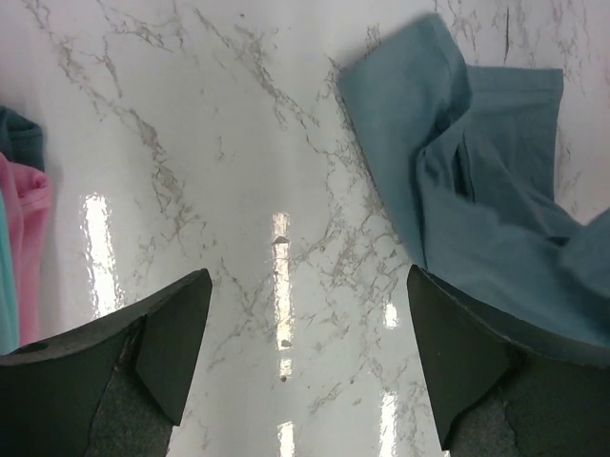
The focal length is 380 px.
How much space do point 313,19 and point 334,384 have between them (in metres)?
0.315

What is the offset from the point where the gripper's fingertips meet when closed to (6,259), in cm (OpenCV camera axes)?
(-14.7, -0.4, 3.2)

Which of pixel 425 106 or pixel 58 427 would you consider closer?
pixel 58 427

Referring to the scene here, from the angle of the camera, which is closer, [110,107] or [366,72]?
[110,107]

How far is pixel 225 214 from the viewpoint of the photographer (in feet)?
0.935

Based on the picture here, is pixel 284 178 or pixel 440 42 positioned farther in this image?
pixel 440 42

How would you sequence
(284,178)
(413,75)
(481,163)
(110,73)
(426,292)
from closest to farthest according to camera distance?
(426,292) → (110,73) → (284,178) → (413,75) → (481,163)

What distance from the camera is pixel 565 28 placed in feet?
1.291

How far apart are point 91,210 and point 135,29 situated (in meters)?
0.124

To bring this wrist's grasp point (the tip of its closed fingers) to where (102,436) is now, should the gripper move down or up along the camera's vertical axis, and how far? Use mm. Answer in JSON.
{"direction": "down", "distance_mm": 24}

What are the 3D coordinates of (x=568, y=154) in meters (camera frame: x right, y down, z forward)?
(0.298, -0.087, 0.427)

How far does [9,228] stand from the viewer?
199mm

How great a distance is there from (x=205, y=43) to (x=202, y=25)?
12 mm

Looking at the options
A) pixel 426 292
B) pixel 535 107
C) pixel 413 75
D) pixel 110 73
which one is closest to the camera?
pixel 426 292

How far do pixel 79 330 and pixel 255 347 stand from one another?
0.238m

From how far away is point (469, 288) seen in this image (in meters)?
0.352

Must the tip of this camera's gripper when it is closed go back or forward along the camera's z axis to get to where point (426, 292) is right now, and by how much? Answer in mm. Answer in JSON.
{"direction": "back", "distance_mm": 22}

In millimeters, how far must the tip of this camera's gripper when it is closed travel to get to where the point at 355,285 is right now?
200

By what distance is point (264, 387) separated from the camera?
12.67 inches

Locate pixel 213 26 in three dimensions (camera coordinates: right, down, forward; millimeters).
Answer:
(-68, -143, 260)

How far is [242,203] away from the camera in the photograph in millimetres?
289

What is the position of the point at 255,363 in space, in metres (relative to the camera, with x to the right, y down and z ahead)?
(-0.046, 0.113, 0.315)

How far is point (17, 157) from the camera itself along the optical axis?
216mm

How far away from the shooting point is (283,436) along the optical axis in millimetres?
338

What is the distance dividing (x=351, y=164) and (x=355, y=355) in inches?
7.06

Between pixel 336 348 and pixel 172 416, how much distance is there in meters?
0.250

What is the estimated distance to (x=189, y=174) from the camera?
270mm
